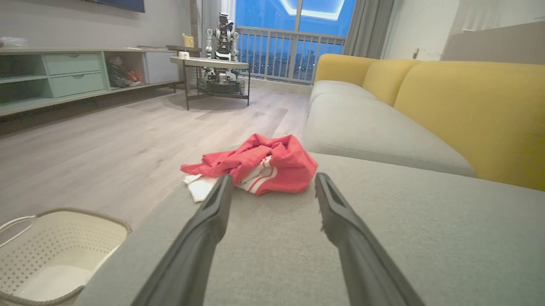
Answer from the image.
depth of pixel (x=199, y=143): 4.4 ft
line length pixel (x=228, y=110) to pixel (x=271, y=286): 6.5 ft
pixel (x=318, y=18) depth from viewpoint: 10.1 ft
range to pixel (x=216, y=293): 0.7 ft
